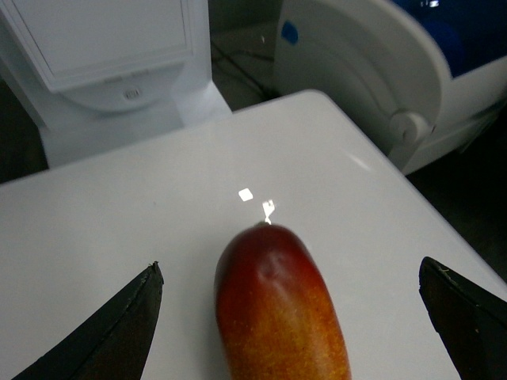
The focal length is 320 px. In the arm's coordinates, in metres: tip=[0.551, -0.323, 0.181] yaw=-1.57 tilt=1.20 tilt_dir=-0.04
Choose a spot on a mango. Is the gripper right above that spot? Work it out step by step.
Mango: pixel (277, 317)
Spot straight below the gripper: (274, 320)
Offset right in the picture ≈ 0.002 m
Offset up in the picture ≈ 0.002 m
Picture right, in the arm's axes = (cos(yaw), sin(yaw)) = (cos(-1.57), sin(-1.57)) = (0.001, -1.000)
Picture up, in the arm's axes = (-sin(yaw), cos(yaw)) = (1.000, 0.001)
Move = offset right × picture right + offset up × picture up = 0.002 × (0.001, -1.000) + 0.002 × (1.000, 0.001) = (0.002, -0.002) m
New position = tip + move = (0.551, -0.323) + (0.002, -0.002) = (0.553, -0.325) m
Length of the move = √(0.002² + (-0.002)²) = 0.003 m
Lined up (within 0.02 m)? 0.003 < 0.02, so yes
